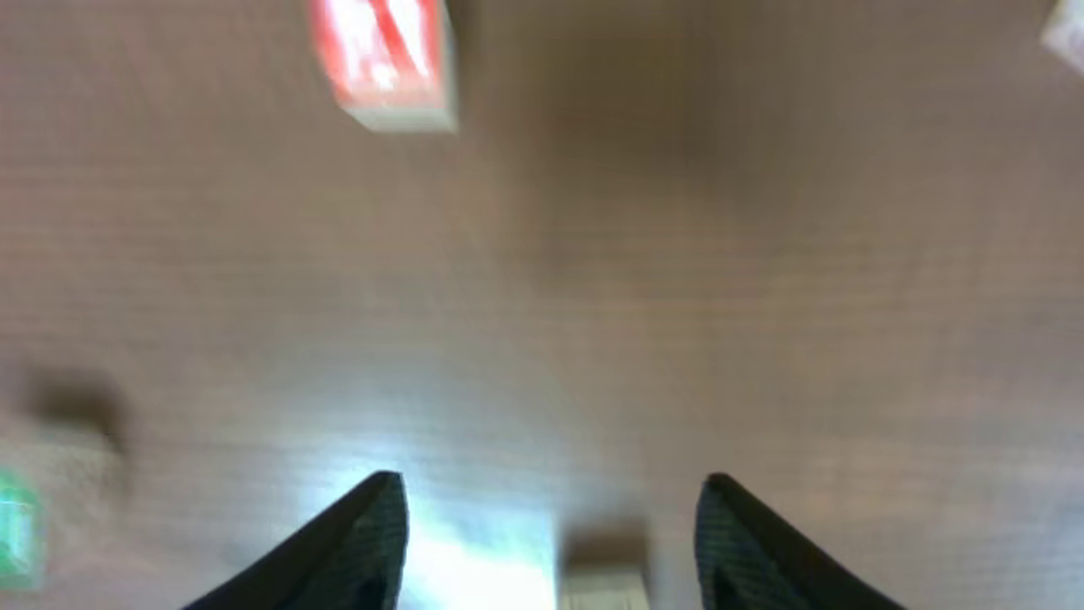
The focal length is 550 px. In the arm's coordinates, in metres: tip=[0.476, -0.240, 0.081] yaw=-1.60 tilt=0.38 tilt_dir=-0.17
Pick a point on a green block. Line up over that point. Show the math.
Green block: at (21, 507)
Where the gripper would land: (528, 385)
Offset right in the image ≈ -0.141 m
Offset up in the image ≈ -0.028 m
Image right, in the arm's axes = (cos(yaw), sin(yaw)) = (cos(-1.60), sin(-1.60)) = (-0.029, -1.000)
Image up, in the arm's axes = (-sin(yaw), cos(yaw)) = (1.000, -0.029)
Move = offset right × image right + offset up × image up = -0.141 × (-0.029, -1.000) + (-0.028) × (1.000, -0.029) = (-0.024, 0.142) m
Goal = tip + move = (0.476, -0.240) + (-0.024, 0.142) = (0.452, -0.098) m
Length of the move = √((-0.024)² + 0.142²) = 0.144 m
Lined up to begin with (within 0.02 m)? 0.144 ≥ 0.02, so no
